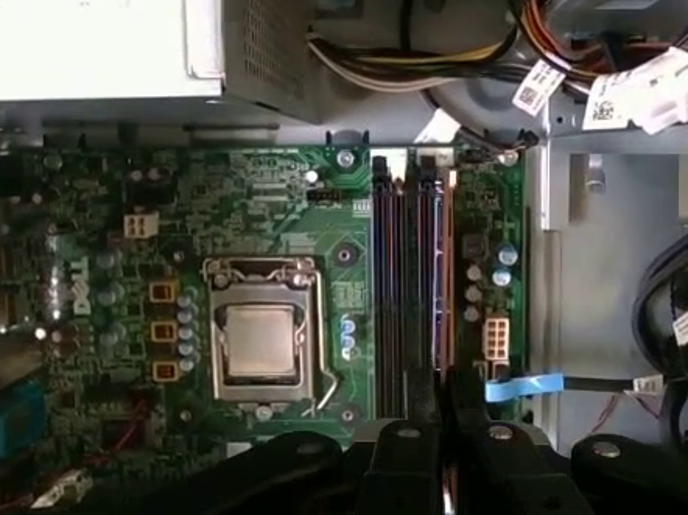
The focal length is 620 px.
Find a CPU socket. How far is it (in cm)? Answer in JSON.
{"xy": [265, 301], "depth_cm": 27.6}
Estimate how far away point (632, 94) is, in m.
0.162
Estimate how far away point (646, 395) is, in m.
0.266
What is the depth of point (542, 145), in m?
0.281
